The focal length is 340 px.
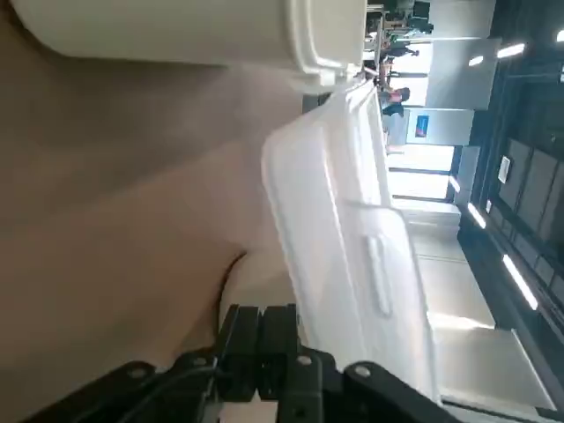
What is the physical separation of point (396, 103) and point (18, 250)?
4.685 m

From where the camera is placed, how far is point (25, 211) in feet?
0.429

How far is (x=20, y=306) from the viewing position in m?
0.132

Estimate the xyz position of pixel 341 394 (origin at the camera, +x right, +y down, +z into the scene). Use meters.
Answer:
(0.016, 0.051, 0.097)

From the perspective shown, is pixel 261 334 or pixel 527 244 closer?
pixel 261 334

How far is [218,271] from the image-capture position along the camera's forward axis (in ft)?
1.014

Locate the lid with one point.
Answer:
(345, 228)

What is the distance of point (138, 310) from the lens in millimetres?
203

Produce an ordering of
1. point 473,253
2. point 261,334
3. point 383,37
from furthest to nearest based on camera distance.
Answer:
point 473,253, point 383,37, point 261,334

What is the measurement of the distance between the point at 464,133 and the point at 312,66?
7.425 metres

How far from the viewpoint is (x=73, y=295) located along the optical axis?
156mm

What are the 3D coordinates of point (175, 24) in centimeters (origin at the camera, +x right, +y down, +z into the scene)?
(-3.3, -5.7, 10.1)

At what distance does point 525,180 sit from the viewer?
214.77 inches

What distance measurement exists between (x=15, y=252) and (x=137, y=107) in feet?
0.313

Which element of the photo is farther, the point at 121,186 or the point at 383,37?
the point at 383,37

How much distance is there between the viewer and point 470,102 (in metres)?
6.347

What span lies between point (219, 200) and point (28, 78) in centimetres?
17.9

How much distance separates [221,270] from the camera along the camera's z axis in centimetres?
31.5
